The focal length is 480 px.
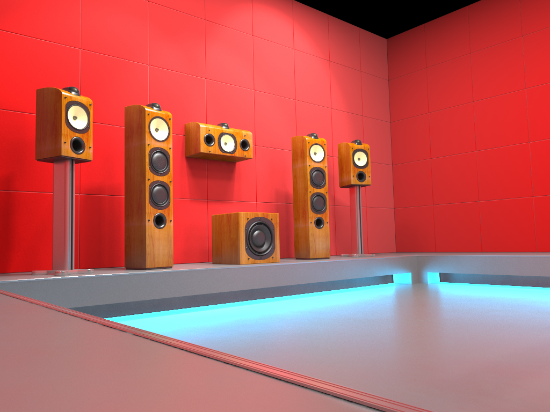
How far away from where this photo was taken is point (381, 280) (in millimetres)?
4248

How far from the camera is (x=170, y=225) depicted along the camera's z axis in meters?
3.01

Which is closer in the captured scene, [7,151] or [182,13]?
[7,151]

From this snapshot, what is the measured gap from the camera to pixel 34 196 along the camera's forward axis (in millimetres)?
2999

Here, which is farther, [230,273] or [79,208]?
[79,208]

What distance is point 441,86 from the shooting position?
504 cm

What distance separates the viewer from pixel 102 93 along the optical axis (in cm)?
334

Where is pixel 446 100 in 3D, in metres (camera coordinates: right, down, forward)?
(1.80, -1.11, 4.99)

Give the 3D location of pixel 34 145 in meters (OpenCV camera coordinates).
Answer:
(-1.53, -0.38, 3.02)

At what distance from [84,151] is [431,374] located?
7.10 ft

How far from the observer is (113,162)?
3346 mm

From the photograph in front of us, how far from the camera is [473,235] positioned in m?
4.71

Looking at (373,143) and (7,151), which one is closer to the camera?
(7,151)

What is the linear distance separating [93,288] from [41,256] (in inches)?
31.8

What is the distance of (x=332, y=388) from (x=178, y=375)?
178 millimetres

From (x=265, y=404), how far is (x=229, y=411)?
4 cm

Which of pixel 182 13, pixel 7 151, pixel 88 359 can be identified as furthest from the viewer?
pixel 182 13

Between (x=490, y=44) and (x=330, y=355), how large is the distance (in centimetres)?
413

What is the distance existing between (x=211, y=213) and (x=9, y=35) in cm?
182

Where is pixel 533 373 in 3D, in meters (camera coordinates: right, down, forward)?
(0.74, 0.48, 1.37)

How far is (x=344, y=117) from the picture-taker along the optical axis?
5.00 metres

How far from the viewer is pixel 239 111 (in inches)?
162

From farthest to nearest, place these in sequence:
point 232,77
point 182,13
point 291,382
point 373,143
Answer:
point 373,143, point 232,77, point 182,13, point 291,382
